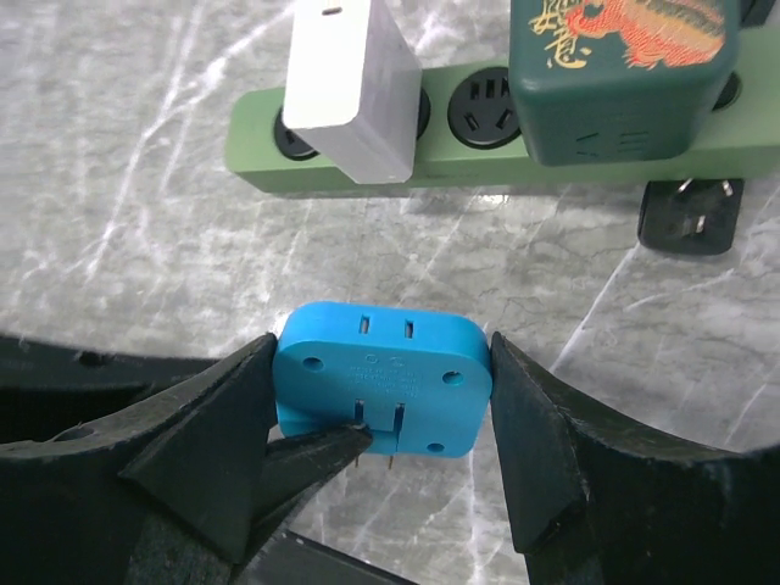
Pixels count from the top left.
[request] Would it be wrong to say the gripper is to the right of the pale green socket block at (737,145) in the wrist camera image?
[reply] yes
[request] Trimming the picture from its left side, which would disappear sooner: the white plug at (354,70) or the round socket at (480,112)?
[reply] the white plug
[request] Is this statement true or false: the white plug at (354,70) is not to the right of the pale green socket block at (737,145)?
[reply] true
